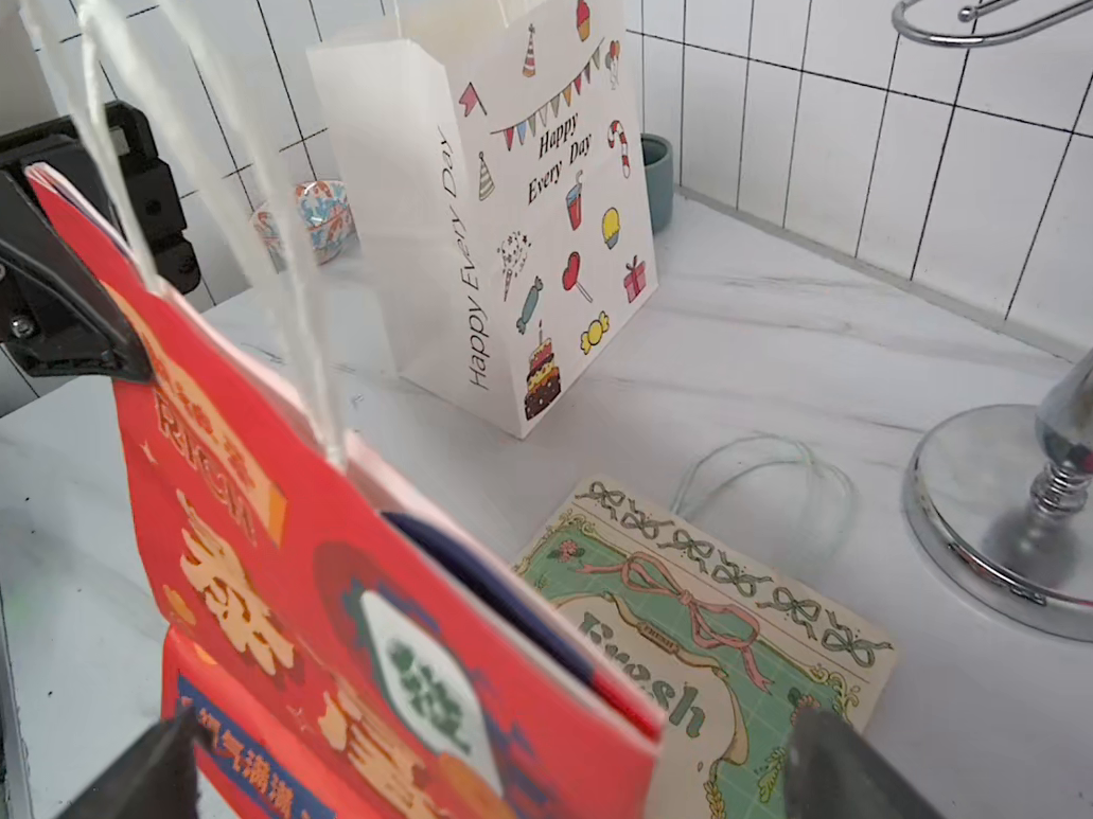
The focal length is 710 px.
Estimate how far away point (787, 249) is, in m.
0.660
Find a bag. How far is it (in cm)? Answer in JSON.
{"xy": [477, 96], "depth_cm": 40.8}
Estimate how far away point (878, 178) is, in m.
0.600
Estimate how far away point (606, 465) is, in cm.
51.3
